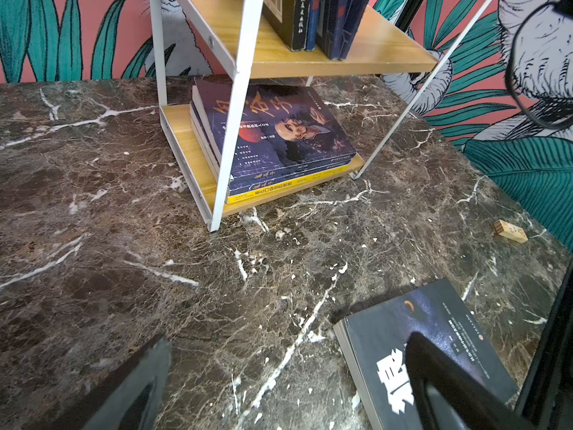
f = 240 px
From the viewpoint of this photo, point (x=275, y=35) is 196mm away.
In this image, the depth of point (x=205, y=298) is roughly 275mm.
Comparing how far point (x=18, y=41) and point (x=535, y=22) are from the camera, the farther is point (x=535, y=22).
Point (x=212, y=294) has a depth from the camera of 279mm.
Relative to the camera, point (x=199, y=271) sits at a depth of 288mm.
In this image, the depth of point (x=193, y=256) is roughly 295mm.
